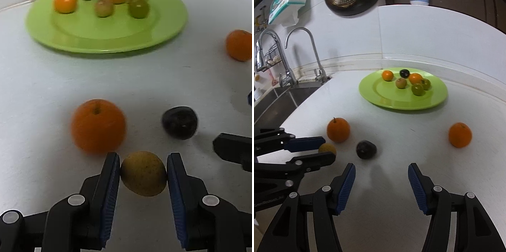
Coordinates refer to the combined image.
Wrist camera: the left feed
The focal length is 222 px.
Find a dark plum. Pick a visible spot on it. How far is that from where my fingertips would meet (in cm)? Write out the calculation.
Where the fingertips would meet: at (143, 160), depth ≈ 13.1 cm
Dark plum: at (179, 122), depth ≈ 15.9 cm
Forward = object depth - fingertip depth = 15.9 - 13.1 = 2.8 cm
Right of the fingertips ≈ 2.7 cm
Down from the fingertips ≈ -2.1 cm
Straight-line distance = √(forward² + right² + down²) = √(2.8² + 2.7² + (-2.1)²) = 4.4 cm
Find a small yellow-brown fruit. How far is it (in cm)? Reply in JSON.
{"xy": [143, 172], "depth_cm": 11.3}
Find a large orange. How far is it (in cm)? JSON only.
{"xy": [98, 126], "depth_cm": 14.0}
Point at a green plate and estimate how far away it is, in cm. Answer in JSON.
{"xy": [163, 32], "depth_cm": 24.5}
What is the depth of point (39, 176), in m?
0.143
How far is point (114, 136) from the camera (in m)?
0.145
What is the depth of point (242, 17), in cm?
33.3
